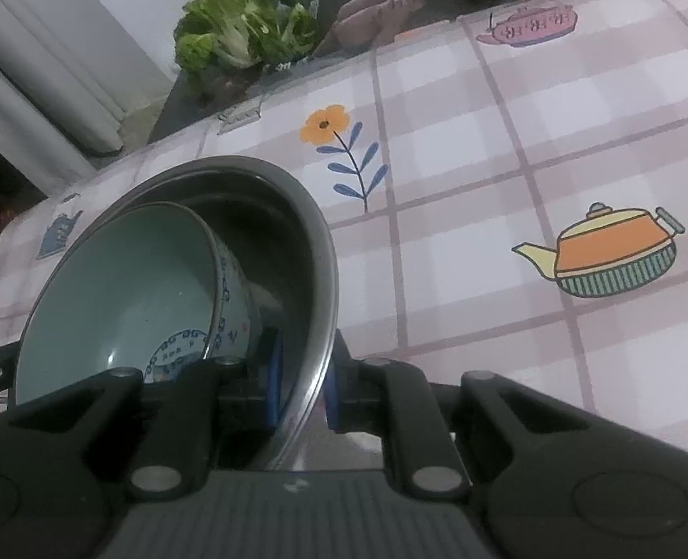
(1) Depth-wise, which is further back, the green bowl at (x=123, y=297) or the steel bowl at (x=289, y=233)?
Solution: the green bowl
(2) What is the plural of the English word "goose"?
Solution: Geese
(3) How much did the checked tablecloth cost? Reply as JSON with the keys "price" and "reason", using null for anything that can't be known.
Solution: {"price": null, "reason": "The photo can't show what the tablecloth cost."}
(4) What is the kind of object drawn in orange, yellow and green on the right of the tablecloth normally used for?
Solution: It is normally used for brewing and pouring tea.
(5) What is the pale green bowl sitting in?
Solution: A shiny metal bowl
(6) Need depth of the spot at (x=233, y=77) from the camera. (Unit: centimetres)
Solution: 50.0 centimeters
